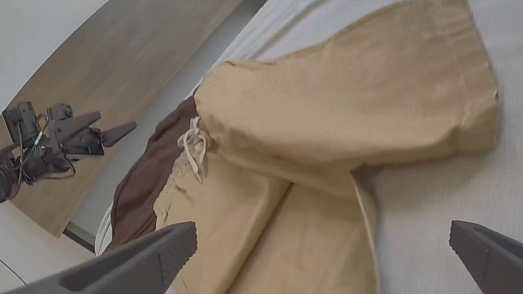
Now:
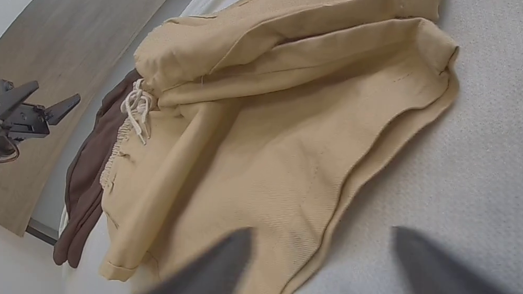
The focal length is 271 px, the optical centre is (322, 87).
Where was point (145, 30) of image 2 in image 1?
[195, 55]
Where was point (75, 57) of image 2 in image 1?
[127, 76]
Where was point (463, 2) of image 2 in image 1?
[516, 125]
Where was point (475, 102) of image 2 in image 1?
[514, 224]
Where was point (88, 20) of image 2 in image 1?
[141, 42]
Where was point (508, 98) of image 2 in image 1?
out of view
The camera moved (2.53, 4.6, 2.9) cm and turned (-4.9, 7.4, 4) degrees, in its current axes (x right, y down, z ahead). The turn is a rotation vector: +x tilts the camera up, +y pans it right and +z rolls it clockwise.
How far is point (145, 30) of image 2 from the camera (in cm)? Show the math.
Same point in image 1: (195, 55)
Lens distortion: too large to triangulate
Depth by eye ≈ 92.5 cm
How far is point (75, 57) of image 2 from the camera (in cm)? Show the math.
Same point in image 1: (127, 76)
Lens distortion: too large to triangulate
Depth by eye ≈ 71.6 cm
